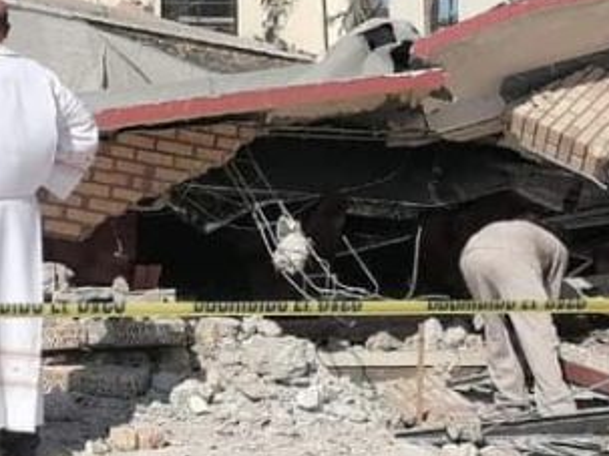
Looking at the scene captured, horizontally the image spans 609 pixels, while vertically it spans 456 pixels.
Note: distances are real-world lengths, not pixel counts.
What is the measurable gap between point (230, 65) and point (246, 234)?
9.53ft

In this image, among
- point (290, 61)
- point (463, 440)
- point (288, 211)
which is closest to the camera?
point (463, 440)

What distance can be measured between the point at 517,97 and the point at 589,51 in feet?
1.60

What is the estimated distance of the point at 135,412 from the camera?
5.56 m

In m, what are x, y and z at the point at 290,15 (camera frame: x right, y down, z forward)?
(-0.22, -3.16, 19.56)

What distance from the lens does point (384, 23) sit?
747 centimetres

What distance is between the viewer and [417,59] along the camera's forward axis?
24.1ft

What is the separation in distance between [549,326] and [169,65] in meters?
4.32

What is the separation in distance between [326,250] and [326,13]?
1232 cm

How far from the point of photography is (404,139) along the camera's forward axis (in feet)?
25.4

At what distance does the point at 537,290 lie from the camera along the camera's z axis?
6.72m

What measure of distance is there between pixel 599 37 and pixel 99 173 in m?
2.95

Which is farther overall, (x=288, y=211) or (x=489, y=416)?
(x=288, y=211)

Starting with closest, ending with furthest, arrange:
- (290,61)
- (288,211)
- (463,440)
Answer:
(463,440)
(288,211)
(290,61)

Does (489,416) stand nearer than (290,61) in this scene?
Yes

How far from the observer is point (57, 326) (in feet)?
19.0

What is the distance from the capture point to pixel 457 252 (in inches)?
322

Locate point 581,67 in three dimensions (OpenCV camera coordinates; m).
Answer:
(1.55, -0.92, 7.79)

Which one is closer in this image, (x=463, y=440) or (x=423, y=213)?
(x=463, y=440)

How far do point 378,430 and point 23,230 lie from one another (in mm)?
1771

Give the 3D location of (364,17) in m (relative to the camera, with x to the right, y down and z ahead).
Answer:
(0.85, -3.08, 19.42)

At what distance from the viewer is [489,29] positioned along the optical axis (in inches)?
285

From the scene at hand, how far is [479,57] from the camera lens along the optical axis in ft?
24.4
